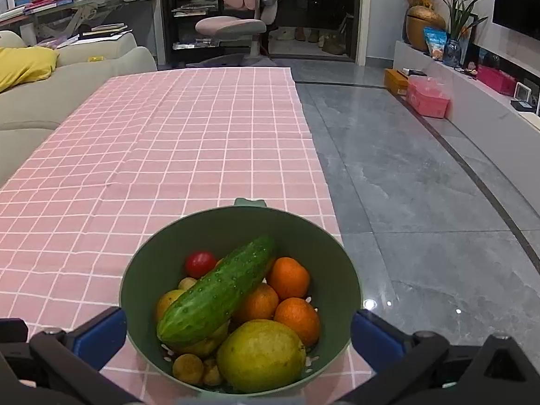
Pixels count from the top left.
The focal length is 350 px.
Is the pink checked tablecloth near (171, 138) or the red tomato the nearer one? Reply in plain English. The nearer one is the red tomato.
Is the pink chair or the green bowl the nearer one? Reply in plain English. The nearer one is the green bowl.
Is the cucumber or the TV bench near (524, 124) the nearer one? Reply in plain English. The nearer one is the cucumber.
